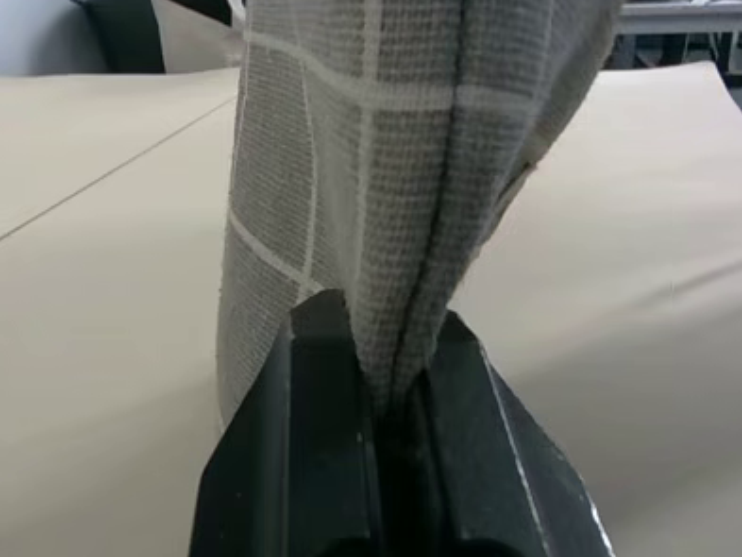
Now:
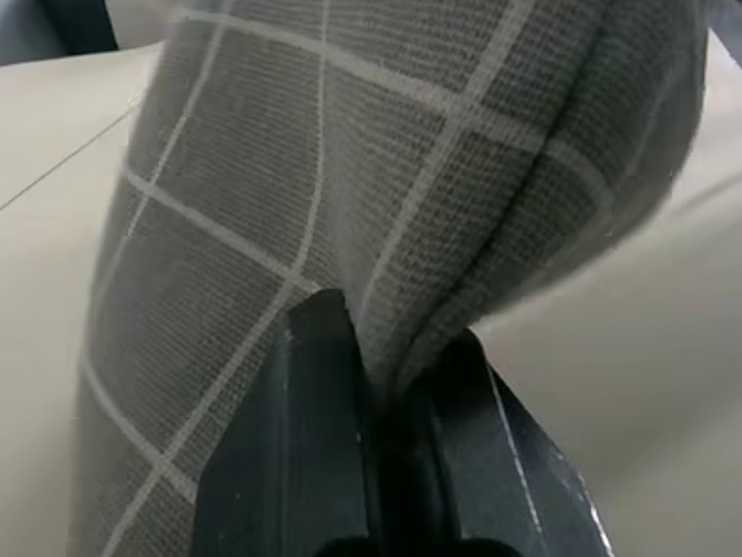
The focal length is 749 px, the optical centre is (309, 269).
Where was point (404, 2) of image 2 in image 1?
moved
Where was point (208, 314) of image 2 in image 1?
moved
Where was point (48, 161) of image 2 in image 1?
[90, 168]
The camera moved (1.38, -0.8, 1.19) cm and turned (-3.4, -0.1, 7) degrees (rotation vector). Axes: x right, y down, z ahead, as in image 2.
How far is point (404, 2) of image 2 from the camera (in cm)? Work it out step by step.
Same point in image 1: it moved, so can't triangulate
Estimated depth ≈ 7.8 cm
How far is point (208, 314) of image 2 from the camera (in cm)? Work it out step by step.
Same point in image 1: it moved, so can't triangulate
Estimated depth ≈ 11.6 cm
